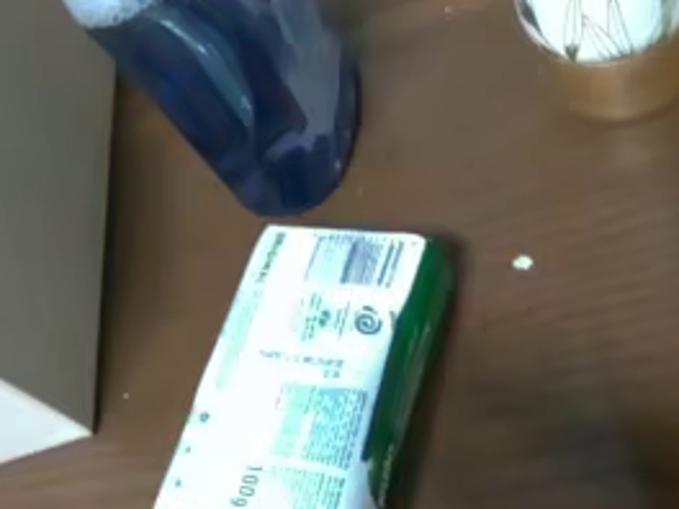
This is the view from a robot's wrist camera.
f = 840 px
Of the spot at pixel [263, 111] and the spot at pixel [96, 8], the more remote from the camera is the spot at pixel [263, 111].
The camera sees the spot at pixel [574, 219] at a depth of 23.4 cm.
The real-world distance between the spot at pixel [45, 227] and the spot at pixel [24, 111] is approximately 4.3 cm.
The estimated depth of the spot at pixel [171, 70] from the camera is 23.1 cm.
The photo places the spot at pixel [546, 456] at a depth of 20.1 cm.
